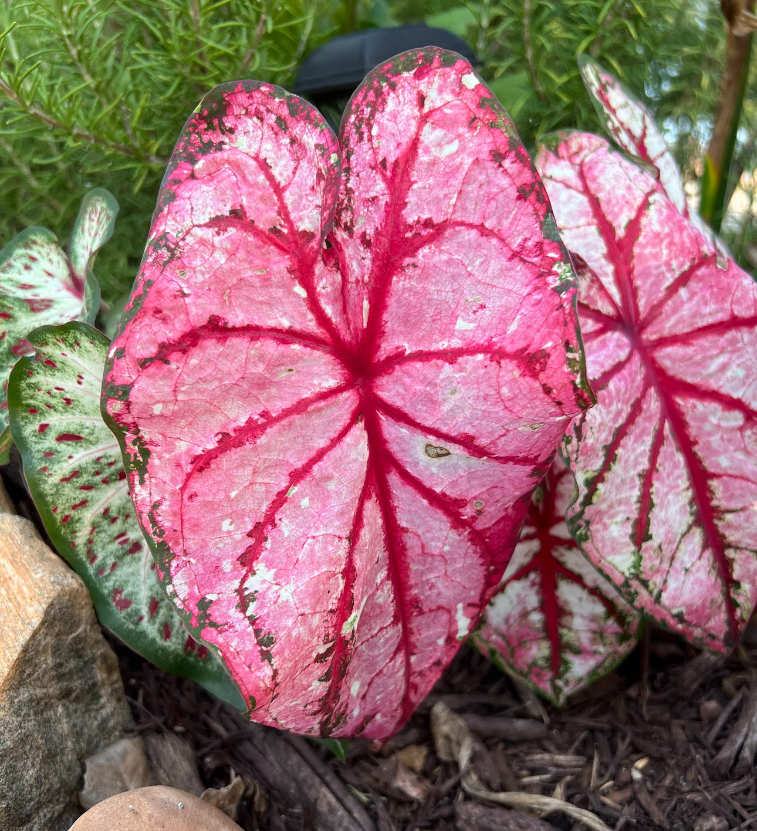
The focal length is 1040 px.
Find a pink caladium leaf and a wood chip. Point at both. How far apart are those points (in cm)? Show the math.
Pink caladium leaf: pixel (343, 383), depth ≈ 32.9 cm
Wood chip: pixel (506, 727), depth ≈ 42.5 cm
Gap across the image ≈ 15.1 cm
Depth gap = 42.5 − 32.9 = 9.6 cm
Straight-line distance = √(gap across the image² + depth gap²) = √(15.1² + 9.6²) = 17.9 cm
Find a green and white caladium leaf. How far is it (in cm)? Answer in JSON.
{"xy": [95, 499], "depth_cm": 37.3}
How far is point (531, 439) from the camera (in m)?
0.323
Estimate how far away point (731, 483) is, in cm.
37.0
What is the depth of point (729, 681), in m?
0.431
